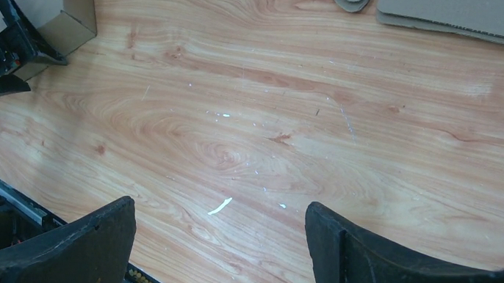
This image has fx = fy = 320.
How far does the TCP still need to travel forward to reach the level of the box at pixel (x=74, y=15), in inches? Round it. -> The box at pixel (x=74, y=15): 15in.
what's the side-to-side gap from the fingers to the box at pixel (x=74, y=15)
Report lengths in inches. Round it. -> Best guess: 9in to the left.
